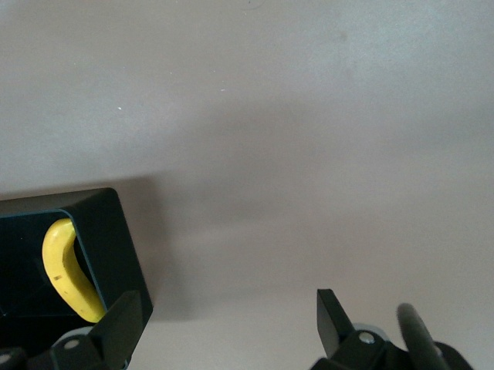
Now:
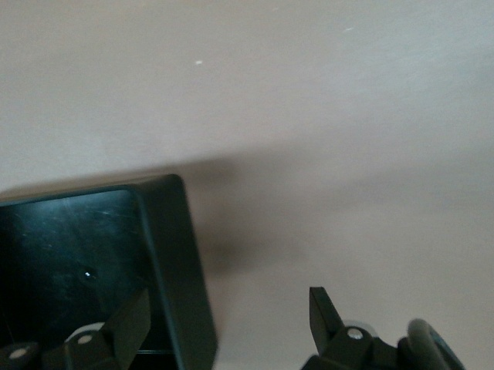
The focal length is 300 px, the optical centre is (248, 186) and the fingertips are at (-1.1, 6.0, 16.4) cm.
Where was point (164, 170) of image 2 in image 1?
[102, 184]
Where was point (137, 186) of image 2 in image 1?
[71, 208]
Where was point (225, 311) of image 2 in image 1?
[158, 268]
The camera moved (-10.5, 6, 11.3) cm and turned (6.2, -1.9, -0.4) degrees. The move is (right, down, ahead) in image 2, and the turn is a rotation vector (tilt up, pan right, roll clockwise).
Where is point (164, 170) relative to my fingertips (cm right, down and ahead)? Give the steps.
In image 1: (102, 184)
Lens distortion: small
Without the rotation = (102, 184) rotated by (-6.2, 1.9, 0.4) degrees = (113, 215)
Disparity in x = 113 - 164 = -51 px
Pixels from centre = 113 - 248 = -135 px
Depth = (focal length * move right - pixels from centre * move ahead) / disparity = (300 * (-10.5) - (-135) * 11.3) / (-51) = (-3150 - (-1525.5)) / (-51) = -1624.5 / (-51) = 31.9 cm
Right of the camera = (x - centre x) * depth / focal length = (164 - 248) * 31.9 / 300 = -8.9 cm
Down from the camera = (y - centre y) * depth / focal length = (170 - 186) * 31.9 / 300 = -1.7 cm
Offset = (right, down, depth) - fingertips = (-8.9, -1.7, 31.9) - (-1.1, 6.0, 16.4) = (-7.8, -7.7, 15.5) cm
Is that point where the fingertips would close? no
